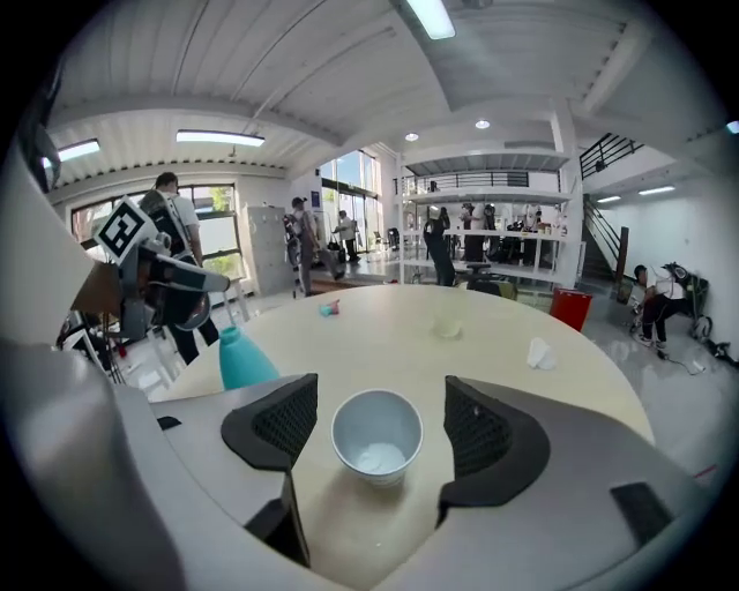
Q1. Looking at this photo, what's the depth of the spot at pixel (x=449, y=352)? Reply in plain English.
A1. Maybe 32 centimetres.

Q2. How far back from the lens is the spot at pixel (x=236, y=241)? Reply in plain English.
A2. It's about 324 centimetres away.

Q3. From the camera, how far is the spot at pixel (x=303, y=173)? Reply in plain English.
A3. Around 334 centimetres.

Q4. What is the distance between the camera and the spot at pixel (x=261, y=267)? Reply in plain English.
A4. Maybe 317 centimetres.

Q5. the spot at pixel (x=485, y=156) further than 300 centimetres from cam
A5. No

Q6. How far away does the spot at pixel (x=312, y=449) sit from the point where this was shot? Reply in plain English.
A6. Looks like 16 centimetres.

